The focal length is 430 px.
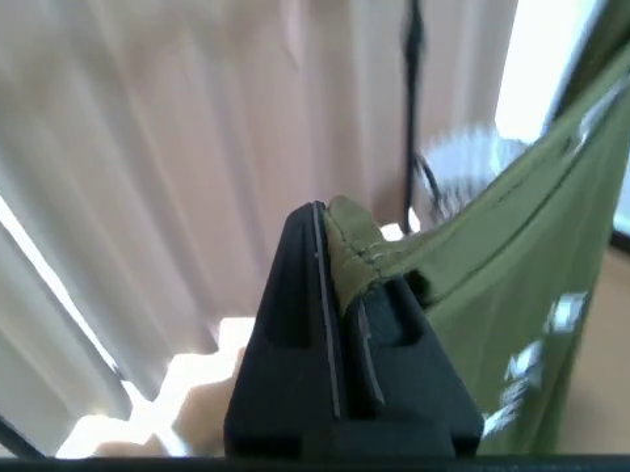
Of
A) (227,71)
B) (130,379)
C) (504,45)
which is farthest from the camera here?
(504,45)

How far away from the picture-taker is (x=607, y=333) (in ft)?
3.75

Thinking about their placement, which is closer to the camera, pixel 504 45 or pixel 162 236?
pixel 162 236

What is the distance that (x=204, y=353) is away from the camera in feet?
3.56

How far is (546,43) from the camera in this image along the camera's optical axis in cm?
122.9

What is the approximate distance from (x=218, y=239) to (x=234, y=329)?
0.981 ft

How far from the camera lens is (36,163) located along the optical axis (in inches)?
26.14

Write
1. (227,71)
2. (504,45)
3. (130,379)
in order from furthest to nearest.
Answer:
(504,45)
(130,379)
(227,71)

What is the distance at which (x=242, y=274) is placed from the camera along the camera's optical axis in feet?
3.44

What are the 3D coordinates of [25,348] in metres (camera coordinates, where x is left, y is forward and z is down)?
(0.572, 0.804, 0.222)

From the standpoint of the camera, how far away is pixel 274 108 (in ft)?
2.91

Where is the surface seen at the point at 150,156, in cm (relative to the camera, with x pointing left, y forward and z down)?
(30.8, 77.7, -14.8)

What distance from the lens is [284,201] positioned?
3.368 feet

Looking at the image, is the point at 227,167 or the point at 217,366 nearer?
the point at 227,167

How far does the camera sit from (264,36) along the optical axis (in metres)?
0.80

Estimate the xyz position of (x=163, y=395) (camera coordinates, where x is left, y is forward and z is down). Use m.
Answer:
(0.386, 1.053, 0.403)

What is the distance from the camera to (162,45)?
2.278ft

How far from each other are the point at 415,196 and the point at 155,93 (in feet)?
1.69

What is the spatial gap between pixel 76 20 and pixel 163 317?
62.4 cm

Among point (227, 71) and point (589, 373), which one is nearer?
point (227, 71)

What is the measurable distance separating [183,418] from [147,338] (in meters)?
0.24

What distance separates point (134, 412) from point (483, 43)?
133.6 centimetres

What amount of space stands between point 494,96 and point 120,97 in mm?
1111
